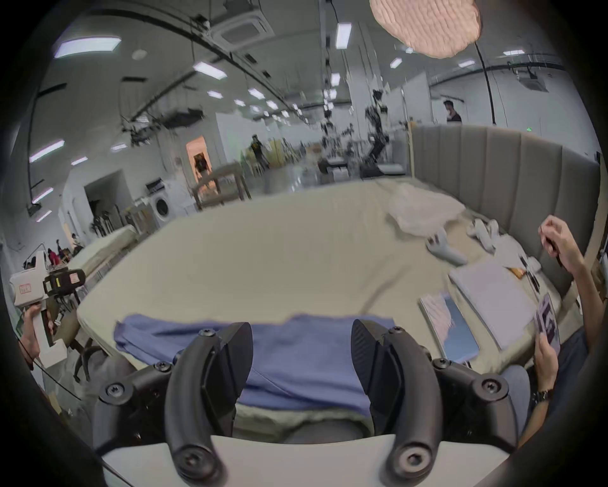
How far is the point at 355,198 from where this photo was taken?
0.840m

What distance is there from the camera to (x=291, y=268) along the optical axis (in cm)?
47.0

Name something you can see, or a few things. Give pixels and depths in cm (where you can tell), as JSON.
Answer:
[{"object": "padded headboard", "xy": [509, 170]}, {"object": "book", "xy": [460, 326]}, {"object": "shirt", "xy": [295, 355], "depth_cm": 25.1}]

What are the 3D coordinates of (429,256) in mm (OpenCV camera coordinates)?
(323, 34, 394)

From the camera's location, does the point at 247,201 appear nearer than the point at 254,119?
Yes

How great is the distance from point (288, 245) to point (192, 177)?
28.423ft

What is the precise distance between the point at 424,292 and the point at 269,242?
1.597 ft

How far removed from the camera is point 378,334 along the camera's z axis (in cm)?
6.8

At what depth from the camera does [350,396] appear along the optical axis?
181mm

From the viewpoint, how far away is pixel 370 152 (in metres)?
2.447

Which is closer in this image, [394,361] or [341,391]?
[394,361]

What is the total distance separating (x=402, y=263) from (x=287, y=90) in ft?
28.946

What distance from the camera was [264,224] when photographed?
759 millimetres

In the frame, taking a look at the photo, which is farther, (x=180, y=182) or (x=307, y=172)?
(x=307, y=172)

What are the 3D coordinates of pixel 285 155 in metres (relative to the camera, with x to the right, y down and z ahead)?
(-0.795, -3.783, 7.075)

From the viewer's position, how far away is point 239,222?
2.762ft

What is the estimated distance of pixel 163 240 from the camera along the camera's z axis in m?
0.917

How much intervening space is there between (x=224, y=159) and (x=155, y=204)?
16.226 ft
